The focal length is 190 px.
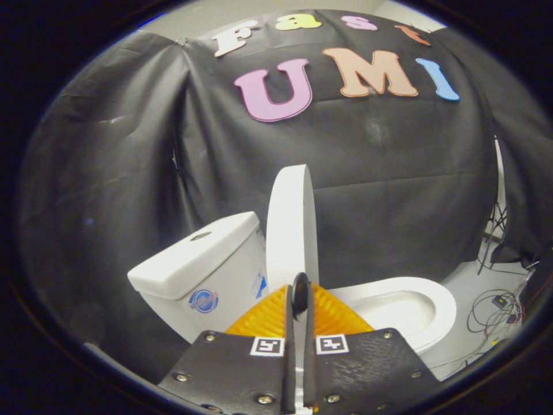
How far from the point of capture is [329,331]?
73 mm

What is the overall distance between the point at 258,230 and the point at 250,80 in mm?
707

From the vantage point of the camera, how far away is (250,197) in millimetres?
754

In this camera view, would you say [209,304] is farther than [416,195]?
No

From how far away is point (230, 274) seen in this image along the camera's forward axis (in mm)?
278

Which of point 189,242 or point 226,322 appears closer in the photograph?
point 226,322

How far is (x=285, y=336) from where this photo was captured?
2.79 inches

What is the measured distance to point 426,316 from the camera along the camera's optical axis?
0.879 feet

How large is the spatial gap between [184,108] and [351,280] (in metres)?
1.117

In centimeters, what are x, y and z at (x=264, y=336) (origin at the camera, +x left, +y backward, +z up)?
(0.9, -7.1, -7.2)

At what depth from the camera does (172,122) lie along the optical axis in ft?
1.886

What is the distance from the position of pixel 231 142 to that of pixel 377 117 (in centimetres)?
58.3

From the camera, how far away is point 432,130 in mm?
496

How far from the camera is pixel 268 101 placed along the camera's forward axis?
64.5 cm

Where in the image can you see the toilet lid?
[291, 221]

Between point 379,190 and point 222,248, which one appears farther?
point 379,190

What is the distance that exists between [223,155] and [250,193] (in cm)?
21.6

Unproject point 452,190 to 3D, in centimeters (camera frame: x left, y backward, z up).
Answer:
(-70.9, -51.7, 9.3)

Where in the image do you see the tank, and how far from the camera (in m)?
(197,263), 0.218 m
